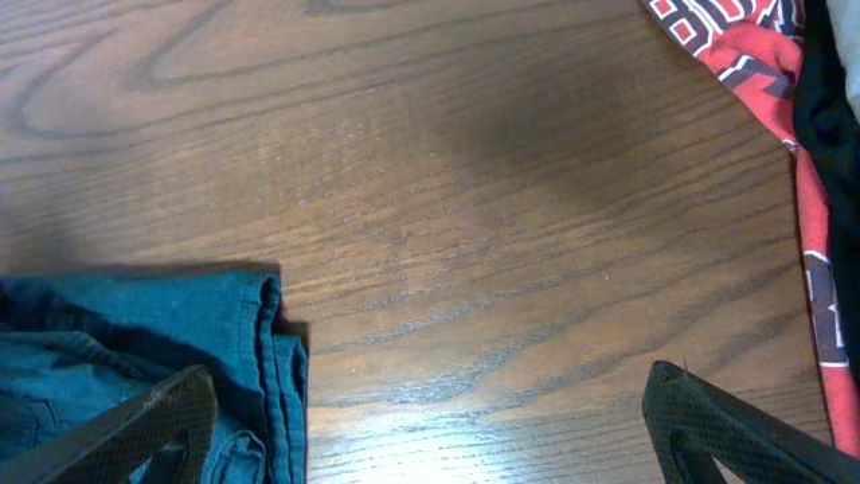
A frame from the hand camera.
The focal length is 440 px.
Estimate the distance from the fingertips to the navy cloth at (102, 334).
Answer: About 26.5 centimetres.
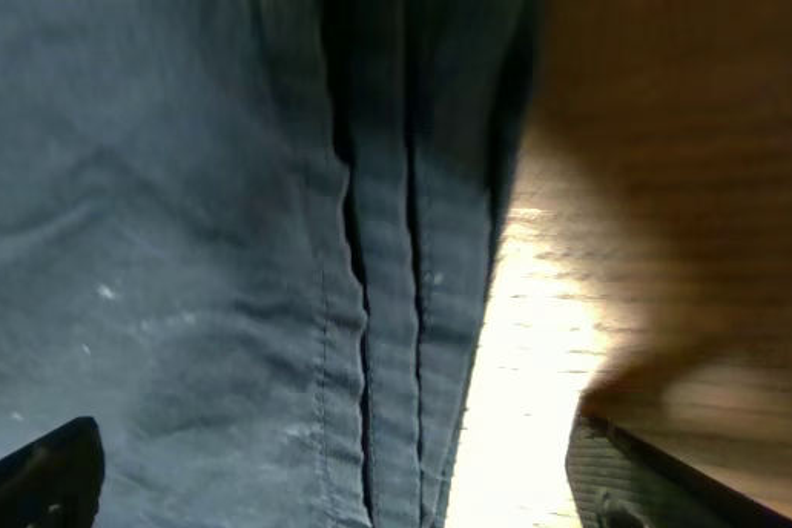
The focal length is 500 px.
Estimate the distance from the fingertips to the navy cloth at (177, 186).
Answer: About 6.7 centimetres.
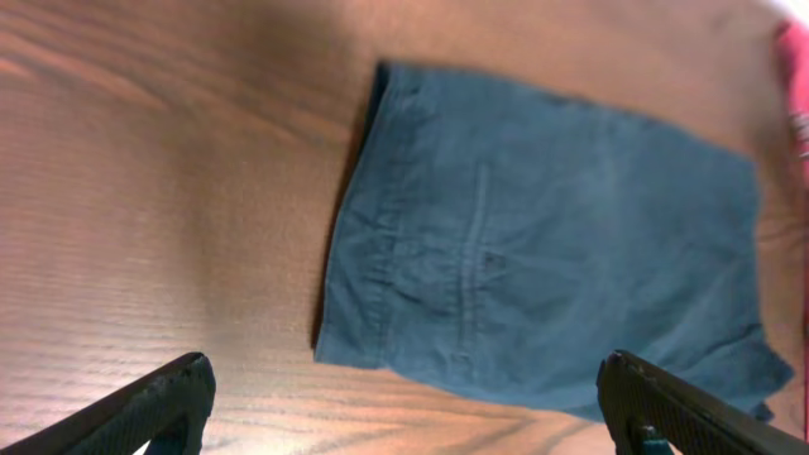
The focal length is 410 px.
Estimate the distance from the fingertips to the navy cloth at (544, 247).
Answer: About 26.8 centimetres.
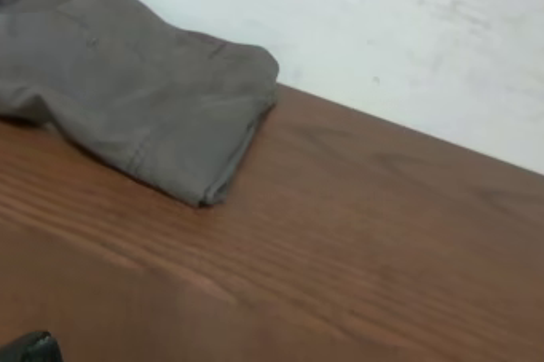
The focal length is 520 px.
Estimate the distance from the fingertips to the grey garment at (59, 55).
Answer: About 41.0 centimetres.
